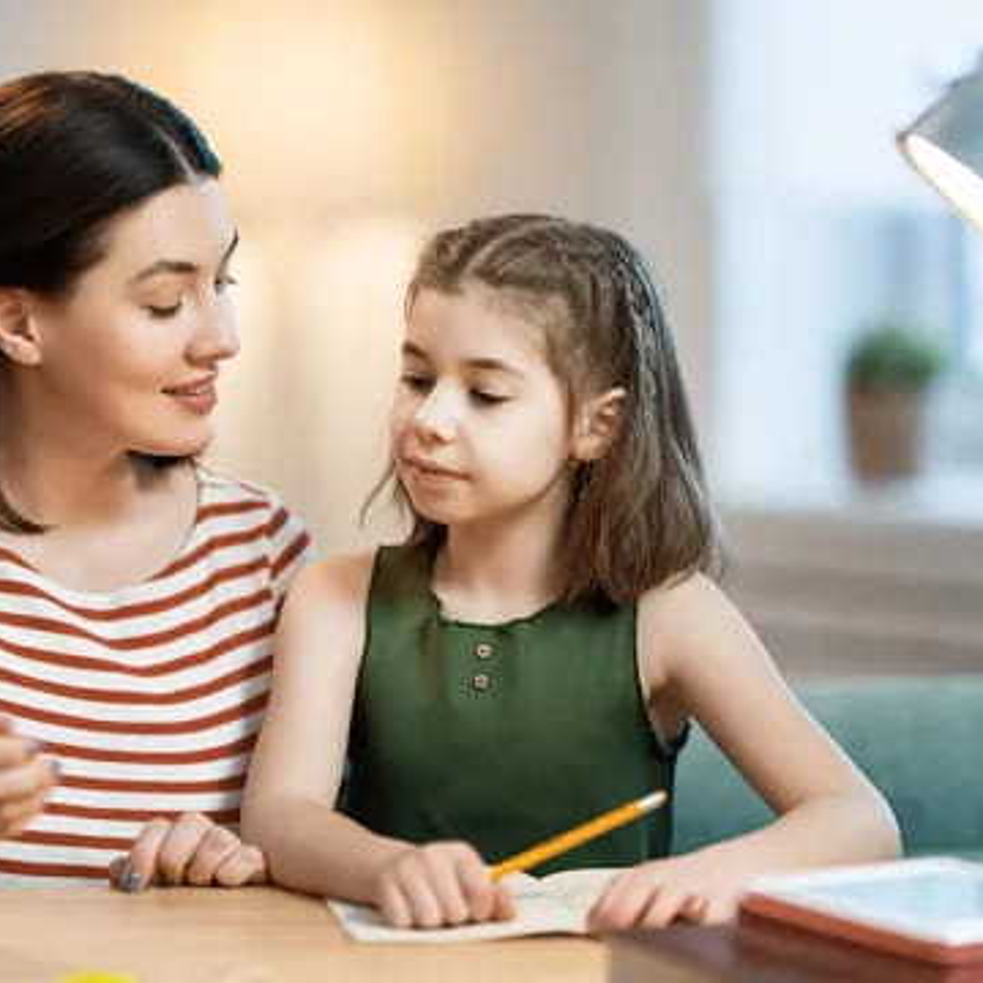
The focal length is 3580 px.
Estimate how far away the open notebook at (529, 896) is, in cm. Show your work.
Edges: (329, 910), (602, 892)
Physical size ≈ 14.2 cm
Apparent size = √((602 − 329)² + (910 − 892)²) = 274 px
Distance from the camera = focal length × physical size / apparent size = 3580 × 14.2 / 274 = 185.5 cm
